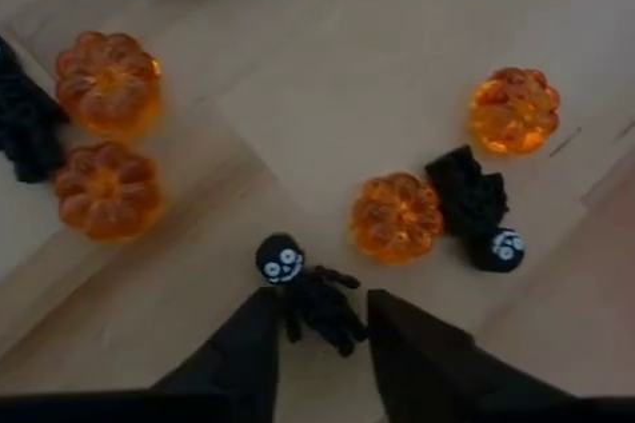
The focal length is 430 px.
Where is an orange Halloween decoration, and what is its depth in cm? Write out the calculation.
Position in the image: (514, 120)
Opposite edges: (471, 110), (556, 110)
Size in the image = 556 - 471 = 85 px
Actual size ≈ 2.3 cm
Depth = focal length * actual size / size in the image = 430 * 2.3 / 85 = 11.6 cm
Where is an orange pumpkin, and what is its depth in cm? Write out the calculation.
Position in the image: (104, 182)
Opposite edges: (58, 203), (156, 182)
Size in the image = sqrt((156 - 58)^2 + (203 - 182)^2) = 100 px
Actual size ≈ 2.2 cm
Depth = focal length * actual size / size in the image = 430 * 2.2 / 100 = 9.5 cm
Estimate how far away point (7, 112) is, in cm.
9.5
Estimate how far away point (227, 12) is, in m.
0.11
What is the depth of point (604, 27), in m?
0.13
